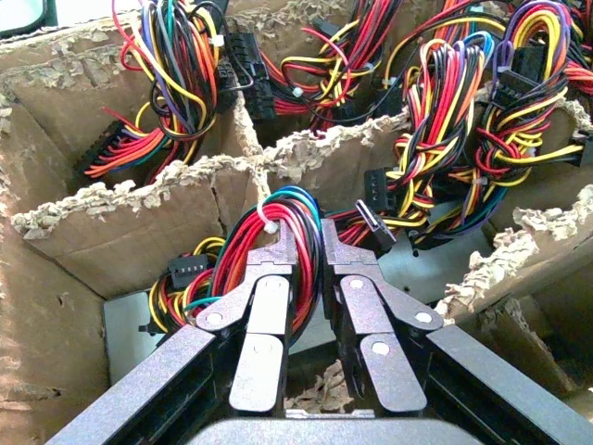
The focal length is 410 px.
**Please verify whether the lens is less than 150 millimetres from point (238,96). Write 1 for yes and 0 for no.**
0

**Please verify whether the lens is less than 70 millimetres from point (5,329). Write 1 for yes and 0 for no.**
0

**Please verify whether the lens is less than 100 millimetres from point (502,112). Write 1 for yes and 0 for no.**
0

**Please verify whether the lens is less than 80 millimetres from point (469,82). Write 1 for yes and 0 for no.**
0

**Please verify whether the lens is less than 380 millimetres from point (291,50). Write 1 for yes and 0 for no.**
1

**Please verify whether the lens is less than 90 millimetres from point (573,92). Write 1 for yes and 0 for no.**
0

**I'd like the distance from the camera to point (355,294). A rough figure will do.**
~106 millimetres

**dist point (573,92) to point (469,82)? A rough figure will do.**
~89 millimetres

